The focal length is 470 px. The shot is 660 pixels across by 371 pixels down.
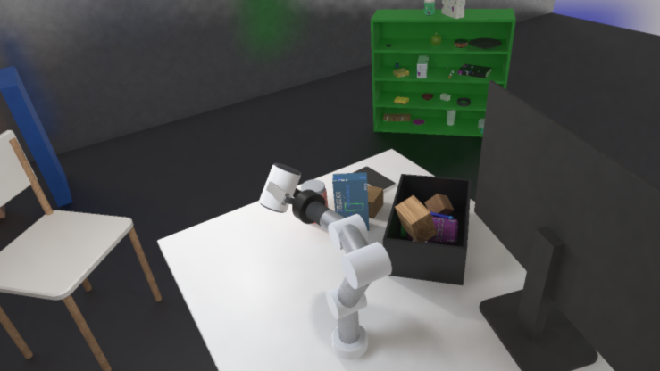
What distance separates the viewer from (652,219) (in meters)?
0.659

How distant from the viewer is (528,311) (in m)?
0.987

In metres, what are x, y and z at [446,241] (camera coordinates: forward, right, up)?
(1.264, 0.313, -0.151)

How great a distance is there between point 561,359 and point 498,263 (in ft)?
0.991

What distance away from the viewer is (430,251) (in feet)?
3.708

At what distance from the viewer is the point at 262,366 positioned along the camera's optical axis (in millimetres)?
1021

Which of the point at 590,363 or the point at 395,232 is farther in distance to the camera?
the point at 395,232

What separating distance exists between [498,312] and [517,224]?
0.721 ft

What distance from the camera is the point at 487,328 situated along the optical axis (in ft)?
3.453

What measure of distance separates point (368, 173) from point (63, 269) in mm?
1158

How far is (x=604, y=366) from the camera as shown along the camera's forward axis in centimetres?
95.1

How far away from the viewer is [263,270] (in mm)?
1267

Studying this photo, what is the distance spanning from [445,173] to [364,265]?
88.27 inches

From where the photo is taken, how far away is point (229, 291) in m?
1.215

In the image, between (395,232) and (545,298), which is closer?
(545,298)

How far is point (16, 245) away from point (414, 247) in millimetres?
1616

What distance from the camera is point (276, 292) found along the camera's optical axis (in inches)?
47.19

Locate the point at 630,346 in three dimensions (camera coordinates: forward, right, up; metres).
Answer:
(0.753, 0.487, -0.262)

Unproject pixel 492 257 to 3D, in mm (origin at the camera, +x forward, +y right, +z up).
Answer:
(1238, 430, -190)

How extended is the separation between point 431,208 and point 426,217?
145mm
